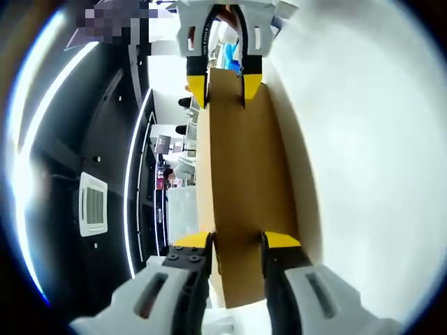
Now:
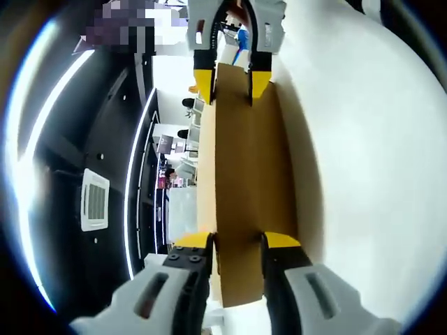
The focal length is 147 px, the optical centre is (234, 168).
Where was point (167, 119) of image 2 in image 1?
[164, 120]
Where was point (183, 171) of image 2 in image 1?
[181, 171]
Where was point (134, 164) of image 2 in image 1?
[132, 166]
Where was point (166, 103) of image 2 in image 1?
[162, 104]
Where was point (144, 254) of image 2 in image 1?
[146, 257]
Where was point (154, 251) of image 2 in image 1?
[155, 254]
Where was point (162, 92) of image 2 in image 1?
[158, 93]
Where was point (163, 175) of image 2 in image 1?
[162, 176]
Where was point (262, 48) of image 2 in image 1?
moved
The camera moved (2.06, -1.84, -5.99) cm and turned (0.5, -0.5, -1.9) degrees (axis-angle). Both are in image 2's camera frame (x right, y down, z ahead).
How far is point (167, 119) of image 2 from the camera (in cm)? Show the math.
Same point in image 1: (164, 120)
Lens distortion: too large to triangulate
Depth ≈ 562.0 cm
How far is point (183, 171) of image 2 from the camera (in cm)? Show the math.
Same point in image 1: (181, 171)
Lens distortion: small
Corrected for the turn = (181, 171) rotated by (-0.5, 0.5, 1.9) degrees = (182, 171)
Parallax in x = 182 − 183 = -1 px, too small to triangulate
Depth ≈ 277.9 cm
